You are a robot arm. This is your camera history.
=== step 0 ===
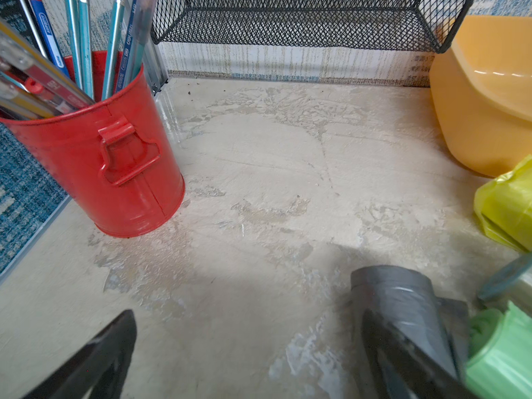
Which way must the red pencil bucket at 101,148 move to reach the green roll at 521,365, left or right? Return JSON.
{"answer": "right"}
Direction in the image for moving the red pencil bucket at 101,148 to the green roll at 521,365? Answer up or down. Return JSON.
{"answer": "down"}
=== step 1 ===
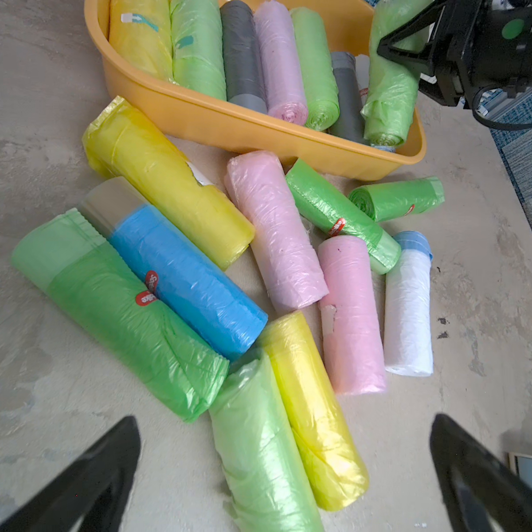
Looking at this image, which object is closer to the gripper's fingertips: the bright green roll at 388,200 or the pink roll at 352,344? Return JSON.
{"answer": "pink roll"}
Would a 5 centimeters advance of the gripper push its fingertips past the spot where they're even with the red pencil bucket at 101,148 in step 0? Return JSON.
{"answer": false}
